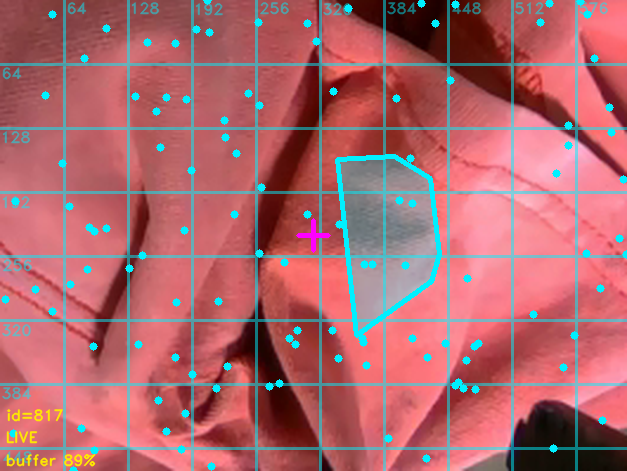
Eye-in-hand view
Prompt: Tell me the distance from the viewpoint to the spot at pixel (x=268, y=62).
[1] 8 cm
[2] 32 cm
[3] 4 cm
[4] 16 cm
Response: 4

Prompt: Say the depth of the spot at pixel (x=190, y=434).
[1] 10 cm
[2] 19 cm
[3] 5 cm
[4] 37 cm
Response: 2

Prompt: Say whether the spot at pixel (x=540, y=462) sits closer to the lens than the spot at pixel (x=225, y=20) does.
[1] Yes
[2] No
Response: 1

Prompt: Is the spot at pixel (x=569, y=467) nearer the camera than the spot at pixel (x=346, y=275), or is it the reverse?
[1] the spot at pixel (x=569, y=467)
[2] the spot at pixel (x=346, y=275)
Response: 1

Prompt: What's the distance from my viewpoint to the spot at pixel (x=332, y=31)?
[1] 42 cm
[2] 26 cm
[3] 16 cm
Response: 3

